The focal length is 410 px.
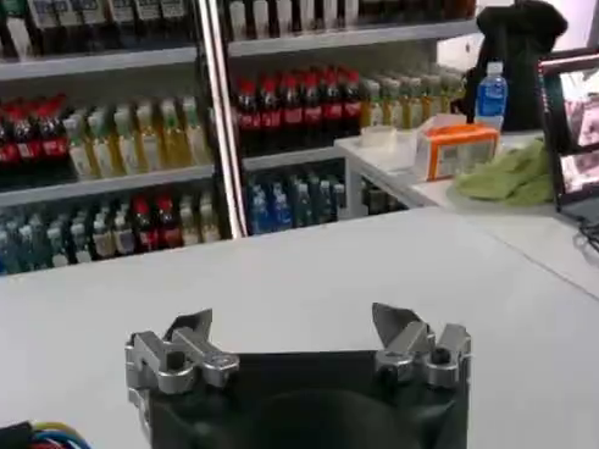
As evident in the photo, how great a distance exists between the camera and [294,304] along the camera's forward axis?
1.551 feet

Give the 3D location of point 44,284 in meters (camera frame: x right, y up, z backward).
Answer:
(-0.355, -0.084, -0.544)

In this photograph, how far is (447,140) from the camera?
81.4 cm

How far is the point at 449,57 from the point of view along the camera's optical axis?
5.682 feet

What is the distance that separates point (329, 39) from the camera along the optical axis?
1290 mm

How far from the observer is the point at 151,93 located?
1524 mm

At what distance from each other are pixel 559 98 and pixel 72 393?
0.777 meters

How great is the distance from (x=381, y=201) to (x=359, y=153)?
46.0cm

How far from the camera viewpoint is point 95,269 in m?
0.576

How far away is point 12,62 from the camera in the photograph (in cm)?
112.5

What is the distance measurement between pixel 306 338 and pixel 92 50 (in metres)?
1.180

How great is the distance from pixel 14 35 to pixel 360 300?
1.249m

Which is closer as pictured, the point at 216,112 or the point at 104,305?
the point at 104,305

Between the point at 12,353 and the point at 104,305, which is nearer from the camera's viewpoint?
the point at 12,353

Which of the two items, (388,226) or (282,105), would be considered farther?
(282,105)

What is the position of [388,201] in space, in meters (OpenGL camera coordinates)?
(0.330, 0.084, -1.520)

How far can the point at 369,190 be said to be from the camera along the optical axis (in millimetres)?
1501

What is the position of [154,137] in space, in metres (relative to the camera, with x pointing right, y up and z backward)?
(-0.460, 0.275, -1.263)

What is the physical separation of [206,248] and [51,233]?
951mm

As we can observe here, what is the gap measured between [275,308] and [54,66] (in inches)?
42.78

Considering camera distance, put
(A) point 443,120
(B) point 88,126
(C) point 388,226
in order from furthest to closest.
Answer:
(B) point 88,126 → (A) point 443,120 → (C) point 388,226

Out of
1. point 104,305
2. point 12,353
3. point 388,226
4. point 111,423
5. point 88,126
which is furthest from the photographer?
point 88,126

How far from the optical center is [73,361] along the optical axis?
40.1 cm
